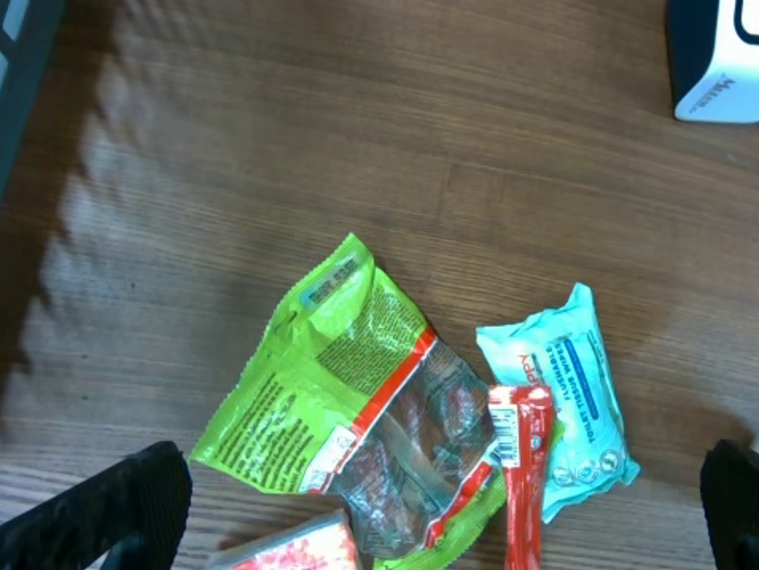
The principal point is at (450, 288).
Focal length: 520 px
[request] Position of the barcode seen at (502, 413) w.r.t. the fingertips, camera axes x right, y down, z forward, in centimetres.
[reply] (3.0, 3.4, 18.5)
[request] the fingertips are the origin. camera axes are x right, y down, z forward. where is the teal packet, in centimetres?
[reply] (5.7, 0.3, 20.8)
